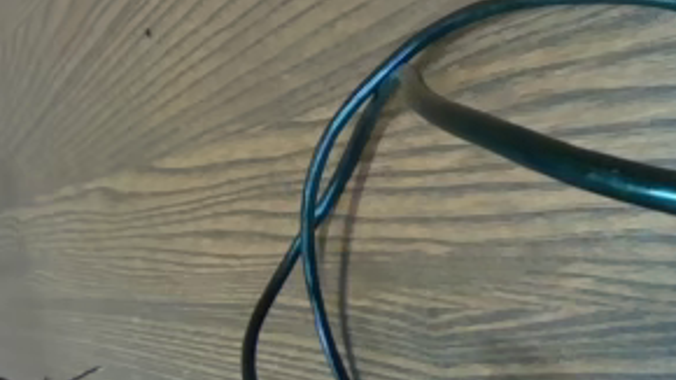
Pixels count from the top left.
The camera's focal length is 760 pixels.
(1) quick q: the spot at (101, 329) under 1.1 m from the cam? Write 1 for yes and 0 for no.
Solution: 1
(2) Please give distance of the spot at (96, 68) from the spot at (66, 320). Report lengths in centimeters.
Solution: 20.0 cm
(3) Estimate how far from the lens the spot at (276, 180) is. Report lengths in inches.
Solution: 12.2 in
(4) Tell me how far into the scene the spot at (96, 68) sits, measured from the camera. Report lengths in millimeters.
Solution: 445 mm
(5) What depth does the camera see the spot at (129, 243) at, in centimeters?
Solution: 44.3 cm
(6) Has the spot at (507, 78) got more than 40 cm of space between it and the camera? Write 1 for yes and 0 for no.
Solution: 0
